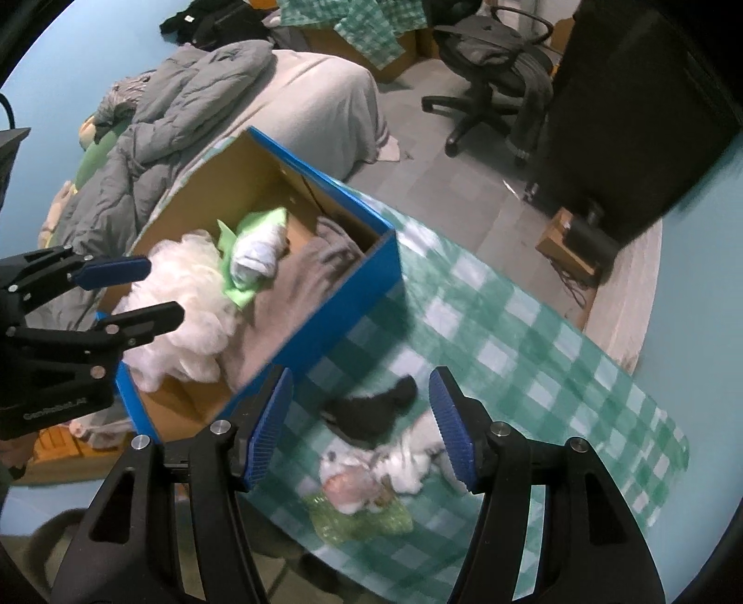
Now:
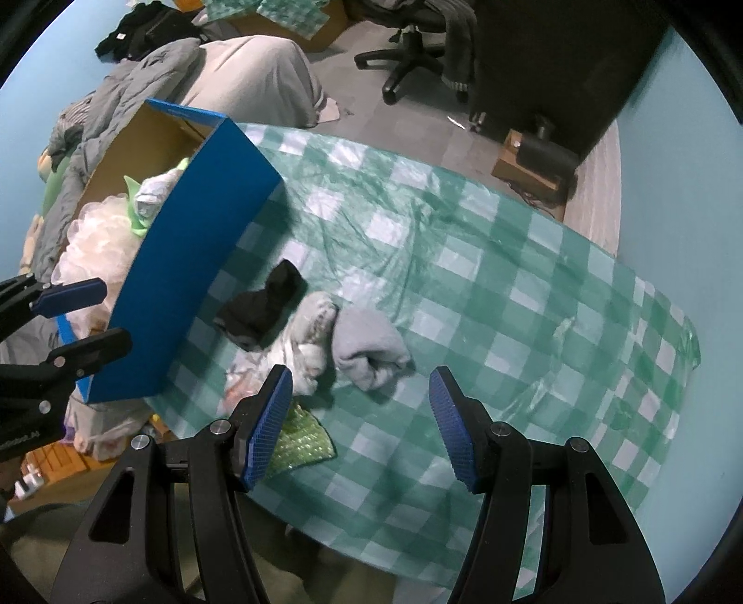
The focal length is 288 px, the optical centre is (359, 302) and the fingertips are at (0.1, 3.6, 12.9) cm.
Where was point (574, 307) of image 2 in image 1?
[609, 432]
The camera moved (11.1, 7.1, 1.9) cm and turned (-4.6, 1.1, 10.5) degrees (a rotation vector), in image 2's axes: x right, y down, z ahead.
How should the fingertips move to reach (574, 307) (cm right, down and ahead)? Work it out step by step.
In image 1: (609, 432)
Lens distortion: too large to triangulate
Estimated depth ≈ 19.8 cm
Right of the camera ≈ 18.6 cm
Down from the camera ≈ 0.5 cm
From the fingertips = (right, down, depth) - fingertips = (18.6, 0.5, 19.8) - (0.1, 3.6, 12.9) = (18.5, -3.1, 6.9) cm
Between the fingers? no
